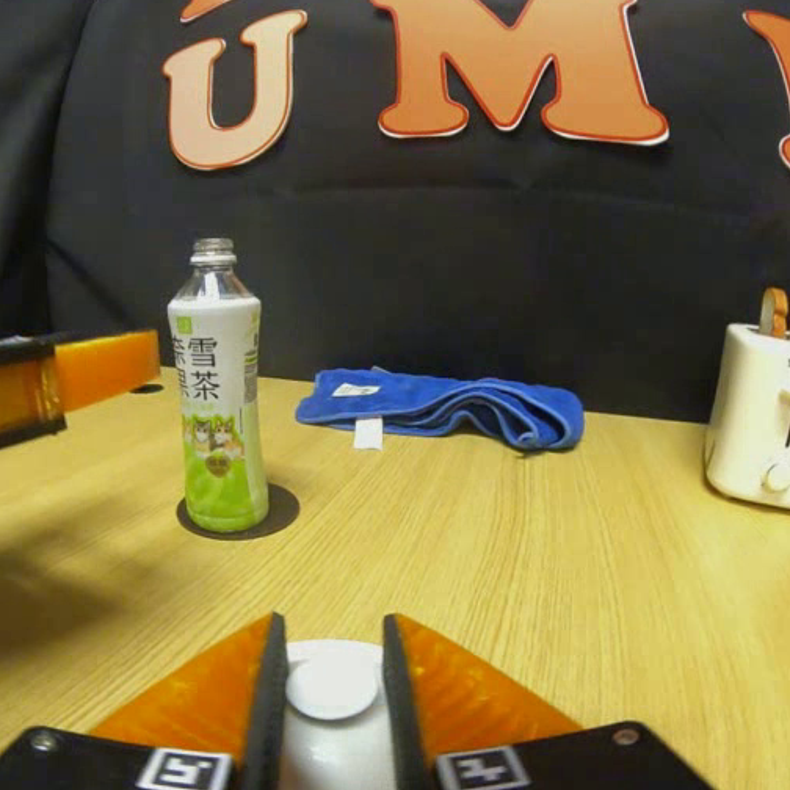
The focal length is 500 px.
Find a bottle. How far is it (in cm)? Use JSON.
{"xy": [215, 311], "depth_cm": 28.1}
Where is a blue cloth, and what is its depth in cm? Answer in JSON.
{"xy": [521, 413], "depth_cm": 48.3}
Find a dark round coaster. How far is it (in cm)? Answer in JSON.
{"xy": [284, 507], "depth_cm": 37.9}
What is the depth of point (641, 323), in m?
0.49
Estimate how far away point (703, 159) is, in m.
0.37
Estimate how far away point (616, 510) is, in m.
0.34
